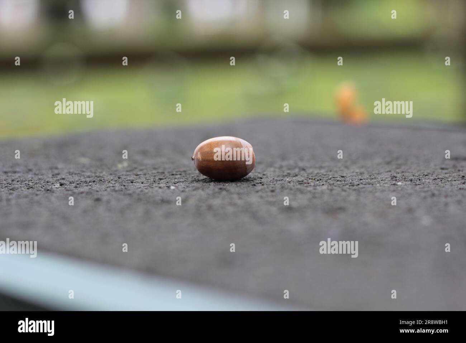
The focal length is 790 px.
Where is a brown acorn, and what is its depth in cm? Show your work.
Location: (224, 158)
Edges: (191, 158), (255, 159)
Size in the image = √((255 - 191)² + (159 - 158)²) = 64 px
Real size ≈ 2.4 cm
Distance from the camera = focal length · real size / size in the image = 790 · 2.4 / 64 = 29.6 cm
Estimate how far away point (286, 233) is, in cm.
24.1
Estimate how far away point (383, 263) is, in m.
0.225
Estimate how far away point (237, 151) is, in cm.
29.2
